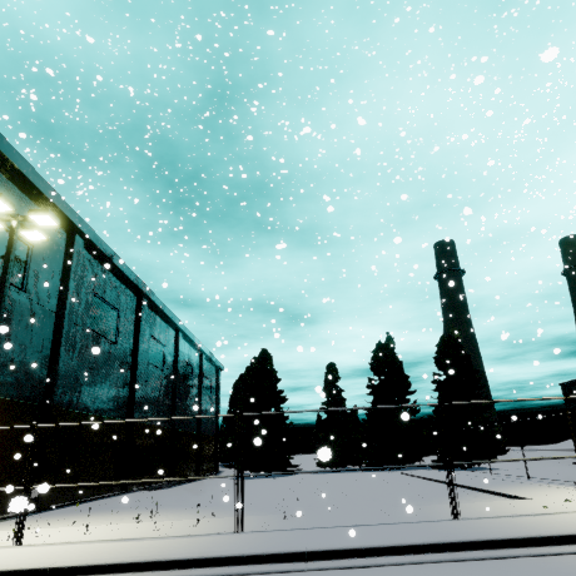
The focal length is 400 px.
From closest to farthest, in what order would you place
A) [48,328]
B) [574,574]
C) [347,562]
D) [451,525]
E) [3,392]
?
1. [574,574]
2. [347,562]
3. [451,525]
4. [3,392]
5. [48,328]

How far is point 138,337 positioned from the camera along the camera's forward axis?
107ft

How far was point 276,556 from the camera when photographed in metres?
7.36

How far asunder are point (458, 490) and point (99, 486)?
2203 cm

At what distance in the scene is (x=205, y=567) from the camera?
7.35 m

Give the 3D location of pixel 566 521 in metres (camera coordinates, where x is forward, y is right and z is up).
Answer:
(8.38, 6.51, -5.48)

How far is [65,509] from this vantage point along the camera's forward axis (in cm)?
1958

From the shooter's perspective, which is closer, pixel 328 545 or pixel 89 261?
pixel 328 545

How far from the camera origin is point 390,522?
9.66m

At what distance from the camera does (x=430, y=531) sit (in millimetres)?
8309

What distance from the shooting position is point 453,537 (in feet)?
24.3

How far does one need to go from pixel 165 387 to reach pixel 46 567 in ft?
108

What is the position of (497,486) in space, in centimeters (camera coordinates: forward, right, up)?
(1623, 927, -883)

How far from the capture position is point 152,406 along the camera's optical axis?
1391 inches

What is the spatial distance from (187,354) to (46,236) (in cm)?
3364

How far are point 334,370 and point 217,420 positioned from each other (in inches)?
968

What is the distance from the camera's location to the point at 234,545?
827 cm

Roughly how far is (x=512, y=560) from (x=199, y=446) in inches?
1815

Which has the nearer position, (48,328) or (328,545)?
(328,545)

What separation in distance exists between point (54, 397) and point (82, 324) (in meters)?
5.50

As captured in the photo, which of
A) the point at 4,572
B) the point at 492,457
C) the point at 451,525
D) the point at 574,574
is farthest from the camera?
the point at 492,457

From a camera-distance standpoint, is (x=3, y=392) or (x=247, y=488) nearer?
(x=3, y=392)

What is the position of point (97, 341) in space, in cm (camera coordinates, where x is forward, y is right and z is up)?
(2713, -1252, -376)
